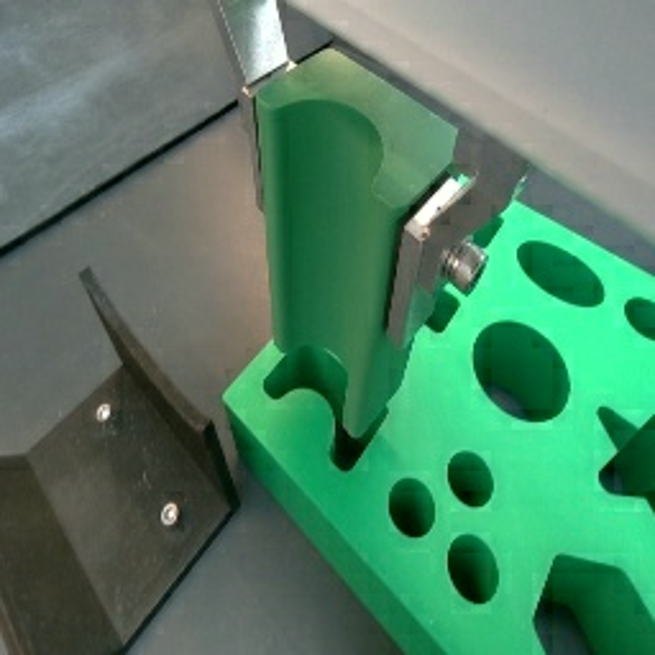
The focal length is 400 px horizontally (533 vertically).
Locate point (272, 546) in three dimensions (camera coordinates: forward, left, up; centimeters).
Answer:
(22.7, 2.7, -9.4)

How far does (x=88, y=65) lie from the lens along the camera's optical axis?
1.286ft

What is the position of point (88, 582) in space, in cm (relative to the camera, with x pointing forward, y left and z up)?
(21.1, 12.4, -10.2)

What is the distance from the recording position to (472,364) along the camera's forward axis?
8.85 inches

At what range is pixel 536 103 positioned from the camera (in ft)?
0.22

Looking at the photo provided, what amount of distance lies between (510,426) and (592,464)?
0.128 ft

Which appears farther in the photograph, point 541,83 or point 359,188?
point 359,188

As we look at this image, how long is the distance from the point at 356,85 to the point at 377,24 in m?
0.05

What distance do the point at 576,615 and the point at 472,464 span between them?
0.257 ft

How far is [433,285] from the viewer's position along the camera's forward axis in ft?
0.36

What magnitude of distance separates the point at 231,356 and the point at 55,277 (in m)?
0.17

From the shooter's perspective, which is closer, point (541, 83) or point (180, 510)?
point (541, 83)

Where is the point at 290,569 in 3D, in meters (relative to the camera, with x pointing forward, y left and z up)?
(0.221, 0.016, -0.101)

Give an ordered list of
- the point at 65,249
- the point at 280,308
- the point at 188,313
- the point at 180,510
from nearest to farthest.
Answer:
1. the point at 280,308
2. the point at 180,510
3. the point at 188,313
4. the point at 65,249

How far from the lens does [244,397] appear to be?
0.712 ft

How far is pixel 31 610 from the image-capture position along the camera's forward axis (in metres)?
0.19

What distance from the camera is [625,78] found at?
2.31 inches

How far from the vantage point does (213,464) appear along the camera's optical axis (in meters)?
0.20

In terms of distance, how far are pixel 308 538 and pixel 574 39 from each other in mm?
213

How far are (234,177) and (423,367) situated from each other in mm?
263

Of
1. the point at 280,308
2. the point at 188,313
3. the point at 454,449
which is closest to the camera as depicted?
the point at 280,308

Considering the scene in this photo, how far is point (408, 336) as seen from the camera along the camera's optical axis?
13.0 centimetres

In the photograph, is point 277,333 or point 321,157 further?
point 277,333
